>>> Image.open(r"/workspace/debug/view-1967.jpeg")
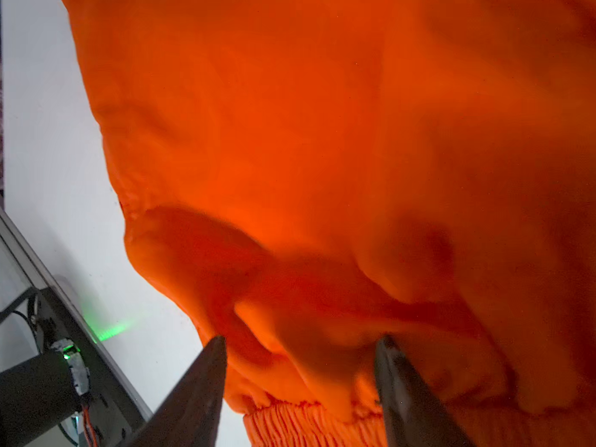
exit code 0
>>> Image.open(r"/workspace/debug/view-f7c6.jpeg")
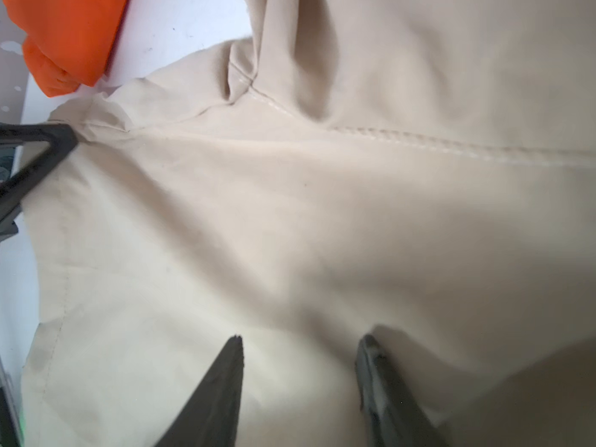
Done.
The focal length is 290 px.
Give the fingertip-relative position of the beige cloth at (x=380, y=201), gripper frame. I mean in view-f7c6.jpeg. The fingertips need to go 1.0 in right, 1.7 in up and 0.6 in forward.
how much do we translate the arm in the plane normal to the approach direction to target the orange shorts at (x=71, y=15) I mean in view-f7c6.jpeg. Correction is 6.8 in left and 3.9 in up.
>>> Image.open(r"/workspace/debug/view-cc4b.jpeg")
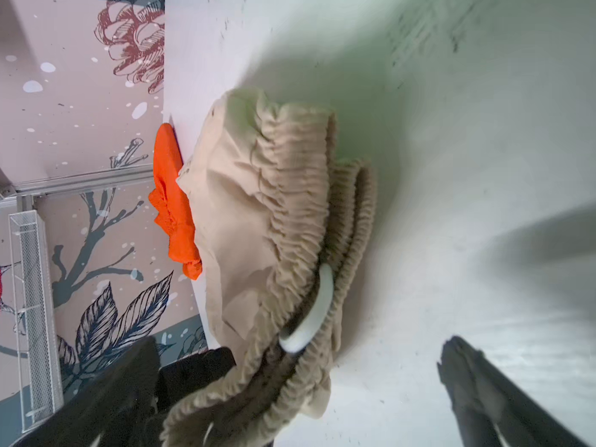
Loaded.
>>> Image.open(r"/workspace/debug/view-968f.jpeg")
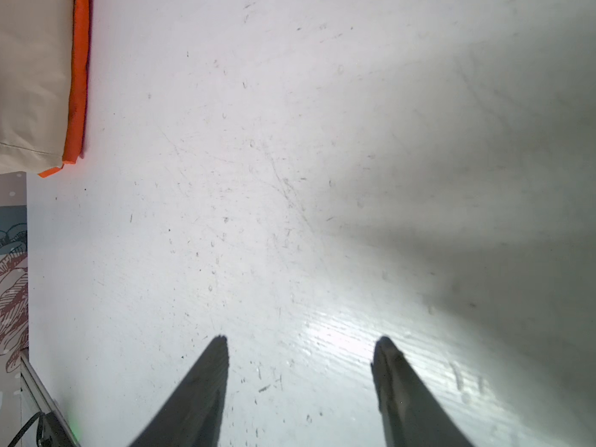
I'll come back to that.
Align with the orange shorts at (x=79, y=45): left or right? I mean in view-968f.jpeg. For the orange shorts at (x=79, y=45), it's left.
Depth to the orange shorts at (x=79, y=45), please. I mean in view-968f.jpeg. Maybe 12.5 in.
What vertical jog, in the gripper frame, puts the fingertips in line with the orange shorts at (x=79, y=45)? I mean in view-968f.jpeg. A correction of 3.0 in up.
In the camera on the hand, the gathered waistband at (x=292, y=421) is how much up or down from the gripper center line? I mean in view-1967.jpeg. About 1.8 in down.
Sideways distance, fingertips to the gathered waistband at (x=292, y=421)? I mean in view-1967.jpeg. Should be 0.1 in left.
